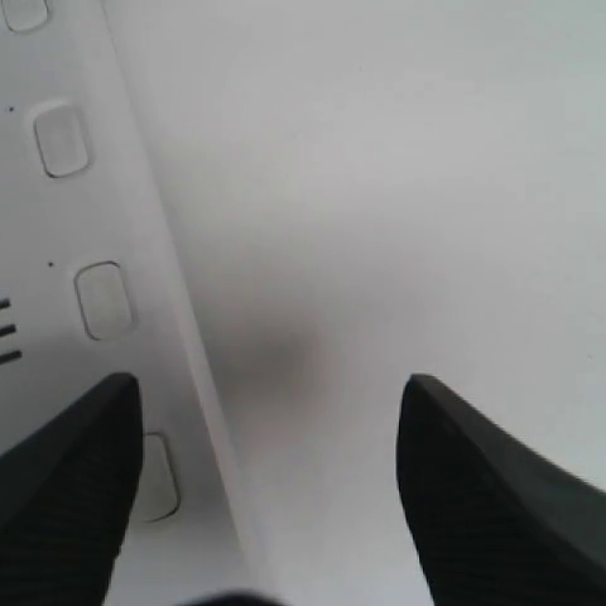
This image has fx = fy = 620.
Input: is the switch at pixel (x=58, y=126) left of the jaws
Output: yep
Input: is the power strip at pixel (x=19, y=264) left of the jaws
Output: yep
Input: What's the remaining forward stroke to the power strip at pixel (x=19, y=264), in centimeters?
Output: around 4.3 cm
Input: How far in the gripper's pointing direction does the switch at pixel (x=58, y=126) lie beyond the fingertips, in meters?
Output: around 0.061 m
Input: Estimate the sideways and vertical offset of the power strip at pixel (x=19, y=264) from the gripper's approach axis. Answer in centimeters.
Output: left by 6.0 cm, up by 2.4 cm
